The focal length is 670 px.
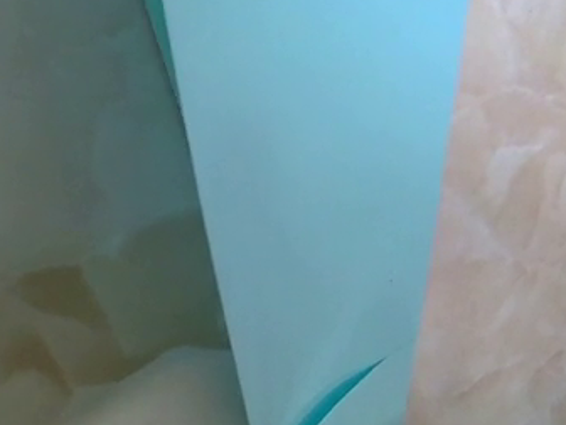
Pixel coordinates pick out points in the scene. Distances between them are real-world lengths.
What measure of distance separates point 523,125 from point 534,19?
0.024m

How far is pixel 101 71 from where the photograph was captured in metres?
0.090

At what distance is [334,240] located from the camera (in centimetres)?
12.7

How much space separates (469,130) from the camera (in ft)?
0.482

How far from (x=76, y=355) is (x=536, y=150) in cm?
12.3

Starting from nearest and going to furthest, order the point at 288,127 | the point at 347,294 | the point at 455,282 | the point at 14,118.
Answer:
the point at 14,118 < the point at 288,127 < the point at 347,294 < the point at 455,282

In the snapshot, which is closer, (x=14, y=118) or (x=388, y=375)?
(x=14, y=118)

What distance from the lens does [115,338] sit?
0.335 feet

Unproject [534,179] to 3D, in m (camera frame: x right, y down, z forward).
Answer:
(0.065, -0.008, 0.172)

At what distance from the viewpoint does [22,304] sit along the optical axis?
0.091m

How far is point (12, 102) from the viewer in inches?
3.27

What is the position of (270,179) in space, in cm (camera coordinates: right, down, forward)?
(-0.2, -0.5, 11.3)

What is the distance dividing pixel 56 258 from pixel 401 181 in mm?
72

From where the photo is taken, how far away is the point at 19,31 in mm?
81

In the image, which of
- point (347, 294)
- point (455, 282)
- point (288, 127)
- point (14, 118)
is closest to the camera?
point (14, 118)

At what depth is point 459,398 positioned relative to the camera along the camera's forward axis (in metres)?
0.177

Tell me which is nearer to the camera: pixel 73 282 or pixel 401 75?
pixel 73 282

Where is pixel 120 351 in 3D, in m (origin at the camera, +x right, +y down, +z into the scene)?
(-0.026, 0.022, 0.103)

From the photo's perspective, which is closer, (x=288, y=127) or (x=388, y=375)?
(x=288, y=127)

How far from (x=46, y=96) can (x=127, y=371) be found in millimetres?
45

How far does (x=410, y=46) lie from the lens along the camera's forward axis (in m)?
0.127

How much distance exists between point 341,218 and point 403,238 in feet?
0.069
